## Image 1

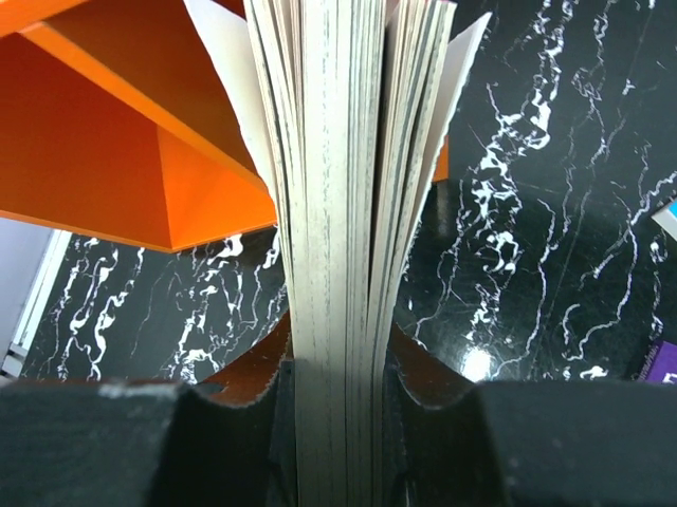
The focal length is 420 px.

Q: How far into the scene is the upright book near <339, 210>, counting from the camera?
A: The upright book near <339, 210> sits about 8.6 centimeters away.
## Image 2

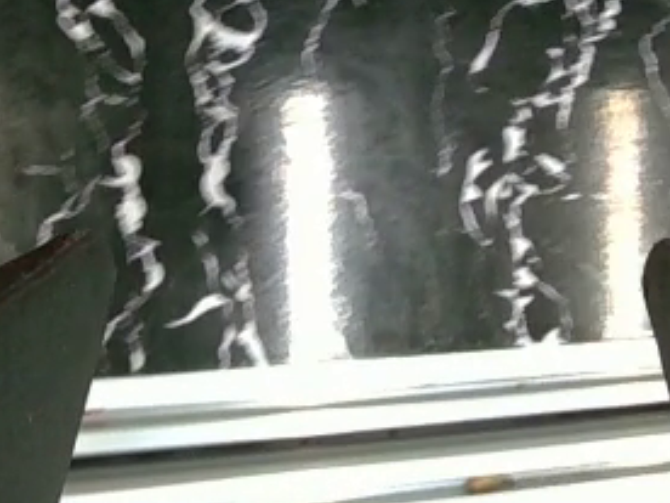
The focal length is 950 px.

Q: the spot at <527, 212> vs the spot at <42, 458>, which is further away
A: It would be the spot at <527, 212>.
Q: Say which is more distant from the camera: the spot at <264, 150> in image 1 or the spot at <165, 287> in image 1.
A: The farther one is the spot at <165, 287> in image 1.
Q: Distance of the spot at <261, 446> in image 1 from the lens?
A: It's 6.3 centimeters away.
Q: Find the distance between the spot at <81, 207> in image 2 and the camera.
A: I'd say 36.4 centimeters.
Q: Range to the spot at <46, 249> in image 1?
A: Estimated at 58.1 centimeters.
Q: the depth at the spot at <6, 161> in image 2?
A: It's 35.6 centimeters away.
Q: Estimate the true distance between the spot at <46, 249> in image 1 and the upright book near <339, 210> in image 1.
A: 64.9 centimeters or so.
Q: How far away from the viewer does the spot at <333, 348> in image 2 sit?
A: Approximately 39.1 centimeters.
